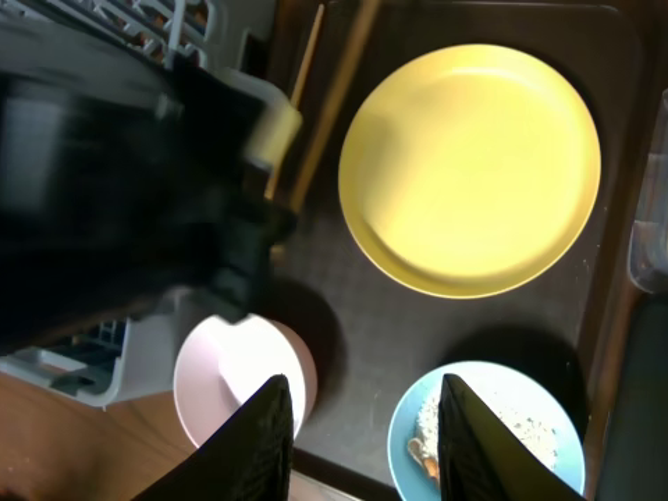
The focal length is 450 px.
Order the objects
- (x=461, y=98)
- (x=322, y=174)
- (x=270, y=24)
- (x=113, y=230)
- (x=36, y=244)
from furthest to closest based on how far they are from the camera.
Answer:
(x=270, y=24), (x=322, y=174), (x=461, y=98), (x=113, y=230), (x=36, y=244)

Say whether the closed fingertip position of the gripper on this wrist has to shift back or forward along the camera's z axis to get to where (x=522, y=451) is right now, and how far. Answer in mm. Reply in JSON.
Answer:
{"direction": "back", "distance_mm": 31}

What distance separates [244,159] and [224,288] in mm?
69

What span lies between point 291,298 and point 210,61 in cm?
20.8

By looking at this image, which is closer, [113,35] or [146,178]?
[146,178]

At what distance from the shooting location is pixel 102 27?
46.7 centimetres

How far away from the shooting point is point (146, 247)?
7.97 inches

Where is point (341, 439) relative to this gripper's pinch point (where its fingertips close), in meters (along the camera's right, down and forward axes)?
(0.001, 0.117, 0.268)

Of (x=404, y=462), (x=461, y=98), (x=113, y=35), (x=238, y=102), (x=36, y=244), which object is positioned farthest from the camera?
(x=113, y=35)

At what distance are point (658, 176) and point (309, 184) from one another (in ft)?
0.839

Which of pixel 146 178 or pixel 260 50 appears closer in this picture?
pixel 146 178

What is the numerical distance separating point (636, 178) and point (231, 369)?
1.146ft

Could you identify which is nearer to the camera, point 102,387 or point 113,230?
point 113,230

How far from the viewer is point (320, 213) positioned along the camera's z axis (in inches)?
15.09

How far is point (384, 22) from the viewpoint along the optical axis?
37.2 centimetres

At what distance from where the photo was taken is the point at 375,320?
358 mm

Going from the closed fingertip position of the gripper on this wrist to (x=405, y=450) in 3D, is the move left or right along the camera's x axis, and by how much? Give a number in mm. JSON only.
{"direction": "right", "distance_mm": 45}

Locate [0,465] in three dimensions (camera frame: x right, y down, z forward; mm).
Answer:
(-373, 241, 525)

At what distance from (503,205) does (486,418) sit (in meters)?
0.276

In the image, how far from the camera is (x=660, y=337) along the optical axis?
0.280 meters

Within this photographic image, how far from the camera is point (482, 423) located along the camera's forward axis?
0.238ft

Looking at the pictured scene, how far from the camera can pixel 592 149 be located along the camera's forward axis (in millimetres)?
294

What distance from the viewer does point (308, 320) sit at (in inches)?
15.04

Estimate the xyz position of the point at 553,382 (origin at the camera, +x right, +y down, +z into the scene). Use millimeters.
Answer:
(152, 91, 303)

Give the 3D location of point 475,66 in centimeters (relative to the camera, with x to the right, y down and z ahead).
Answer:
(10.8, -14.0, 33.7)

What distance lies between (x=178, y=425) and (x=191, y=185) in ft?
0.997

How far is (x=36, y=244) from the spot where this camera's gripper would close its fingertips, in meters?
0.132
